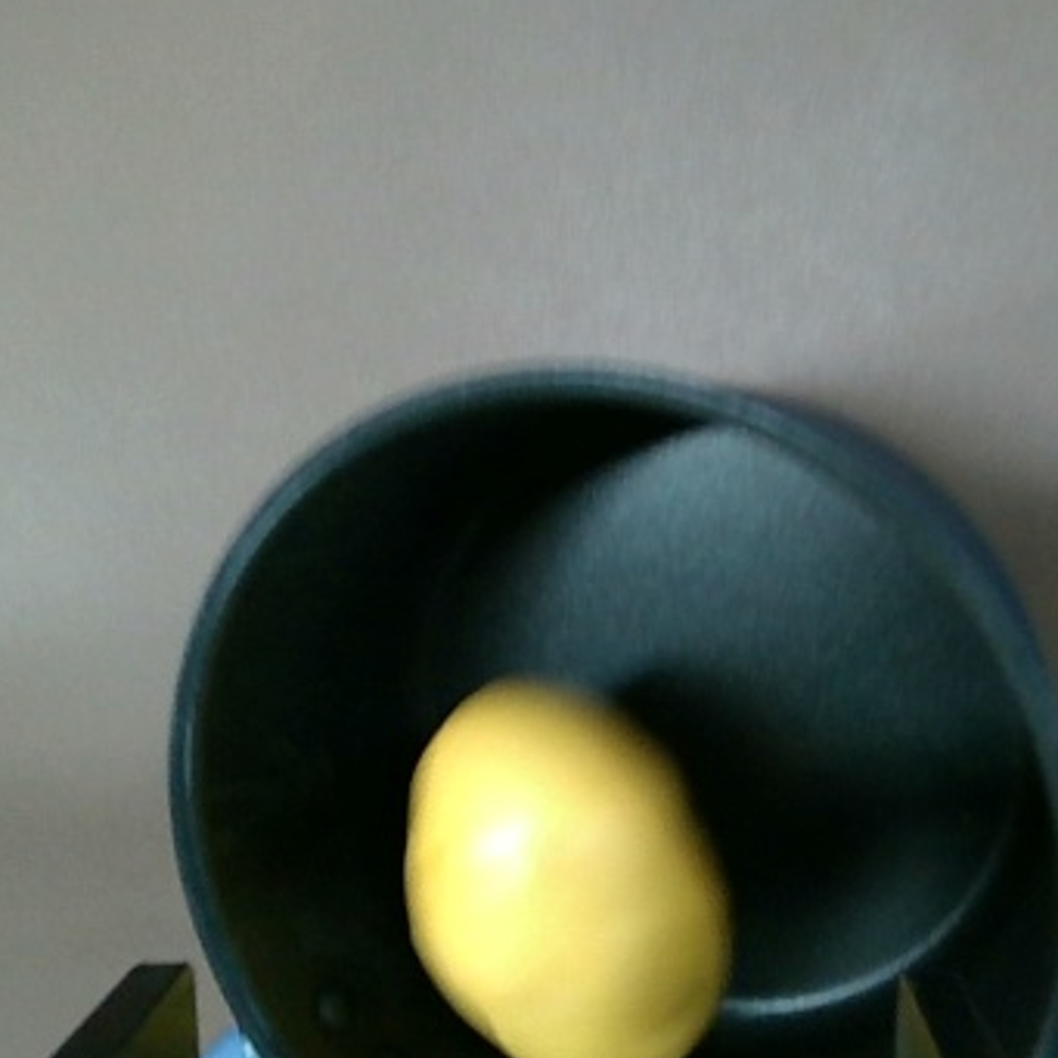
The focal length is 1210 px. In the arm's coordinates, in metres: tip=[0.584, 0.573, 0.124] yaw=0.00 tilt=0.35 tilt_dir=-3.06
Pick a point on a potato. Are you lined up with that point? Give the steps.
Potato: pixel (572, 882)
Spot straight below the gripper: (771, 744)
Error right in the picture ≈ -0.025 m
Error up in the picture ≈ -0.013 m
Picture right, in the arm's axes = (cos(yaw), sin(yaw)) = (cos(0.00), sin(0.00)) = (1.000, 0.000)
Picture up, in the arm's axes = (-sin(yaw), cos(yaw)) = (0.000, 1.000)
Move = error right × picture right + error up × picture up = -0.025 × (1.000, 0.000) + (-0.013) × (0.000, 1.000) = (-0.025, -0.013) m
Goal = tip + move = (0.584, 0.573) + (-0.025, -0.013) = (0.559, 0.560) m
Distance to move = √((-0.025)² + (-0.013)²) = 0.028 m
Lined up (within 0.02 m)? 0.028 ≥ 0.02, so no
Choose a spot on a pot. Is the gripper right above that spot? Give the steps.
Pot: pixel (224, 715)
Spot straight below the gripper: (771, 744)
Error right in the picture ≈ -0.104 m
Error up in the picture ≈ 0.015 m
Picture right, in the arm's axes = (cos(yaw), sin(yaw)) = (cos(0.00), sin(0.00)) = (1.000, 0.000)
Picture up, in the arm's axes = (-sin(yaw), cos(yaw)) = (0.000, 1.000)
Move = error right × picture right + error up × picture up = -0.104 × (1.000, 0.000) + 0.015 × (0.000, 1.000) = (-0.104, 0.015) m
Goal = tip + move = (0.584, 0.573) + (-0.104, 0.015) = (0.480, 0.588) m
Distance to move = √((-0.104)² + 0.015²) = 0.105 m
Lined up (within 0.02 m)? 0.105 ≥ 0.02, so no
